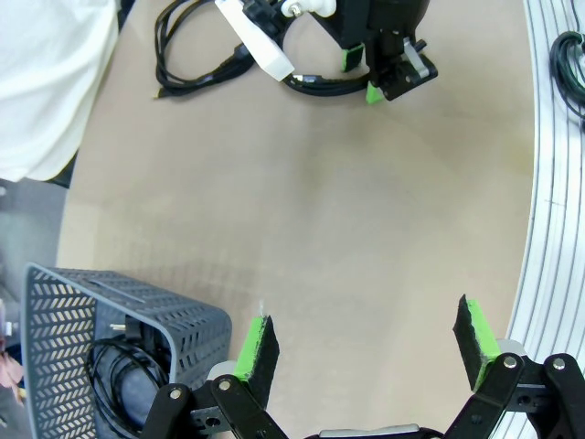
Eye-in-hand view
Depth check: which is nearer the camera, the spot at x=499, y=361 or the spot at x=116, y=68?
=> Pretty sure it's the spot at x=499, y=361.
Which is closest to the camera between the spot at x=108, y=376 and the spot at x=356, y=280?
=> It looks like the spot at x=356, y=280 is nearer.
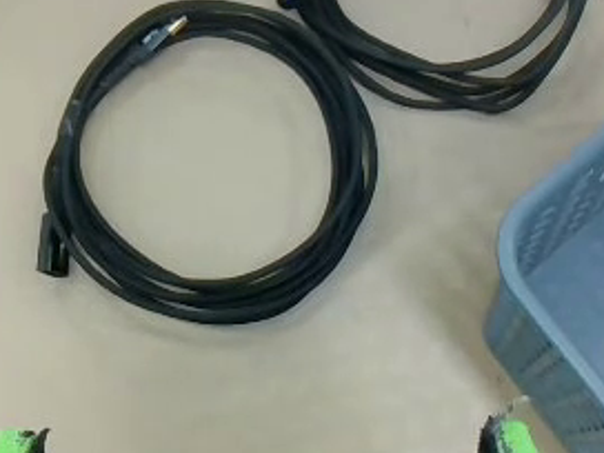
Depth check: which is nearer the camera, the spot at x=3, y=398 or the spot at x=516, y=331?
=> Pretty sure it's the spot at x=516, y=331.
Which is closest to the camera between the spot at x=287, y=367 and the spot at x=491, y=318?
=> It looks like the spot at x=491, y=318 is nearer.
